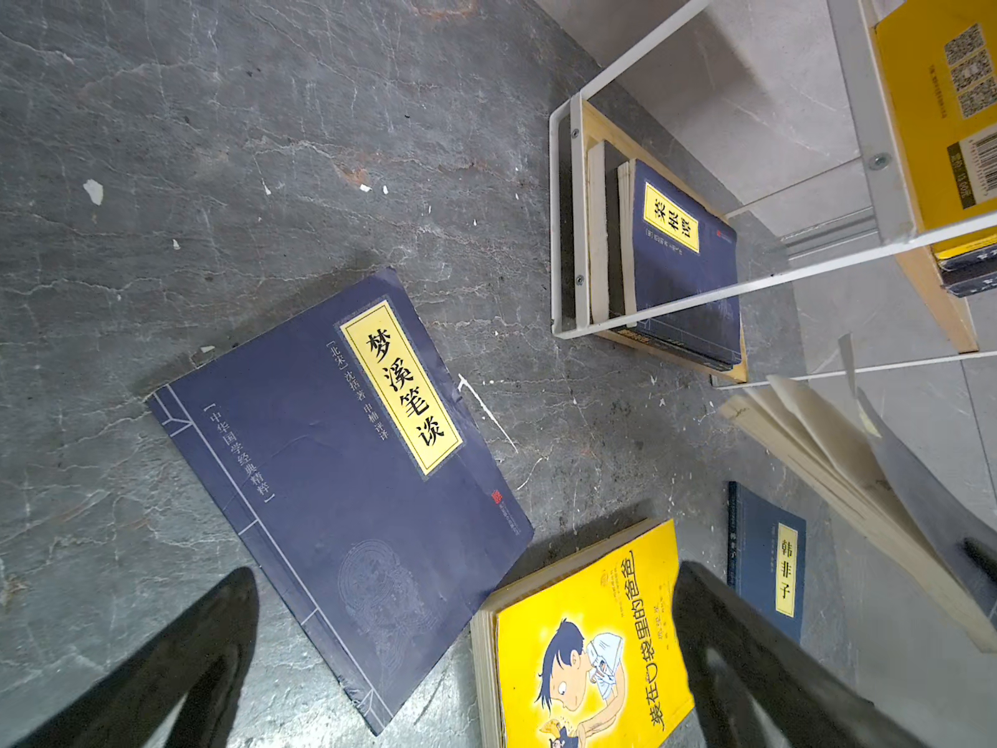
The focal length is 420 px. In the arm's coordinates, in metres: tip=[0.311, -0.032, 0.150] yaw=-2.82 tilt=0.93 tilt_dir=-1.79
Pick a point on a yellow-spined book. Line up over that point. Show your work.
Yellow-spined book: pixel (578, 663)
Going straight down, the gripper lands at: (300, 541)
Gap right in the picture: about 0.190 m
Gap up in the picture: about -0.083 m
Picture right, in the arm's axes = (cos(yaw), sin(yaw)) = (cos(-2.82), sin(-2.82)) = (-0.949, -0.316)
Picture up, in the arm's axes = (-sin(yaw), cos(yaw)) = (0.316, -0.949)
Move = gap right * picture right + gap up * picture up = 0.190 * (-0.949, -0.316) + (-0.083) * (0.316, -0.949) = (-0.207, 0.019) m
Goal = tip + move = (0.311, -0.032) + (-0.207, 0.019) = (0.104, -0.013) m
Length of the move = sqrt((-0.207)^2 + 0.019^2) = 0.208 m
Lined up before moving (within 0.02 m)? 0.208 >= 0.02, so no
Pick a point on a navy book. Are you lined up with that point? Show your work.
Navy book: pixel (325, 434)
Going straight down, the gripper lands at: (300, 541)
Gap right in the picture: about 0.006 m
Gap up in the picture: about 0.047 m
Picture right, in the arm's axes = (cos(yaw), sin(yaw)) = (cos(-2.82), sin(-2.82)) = (-0.949, -0.316)
Picture up, in the arm's axes = (-sin(yaw), cos(yaw)) = (0.316, -0.949)
Move = gap right * picture right + gap up * picture up = 0.006 * (-0.949, -0.316) + 0.047 * (0.316, -0.949) = (0.009, -0.046) m
Goal = tip + move = (0.311, -0.032) + (0.009, -0.046) = (0.320, -0.078) m
Length of the move = sqrt(0.009^2 + (-0.046)^2) = 0.047 m
Lined up (within 0.02 m)? 0.047 >= 0.02, so no
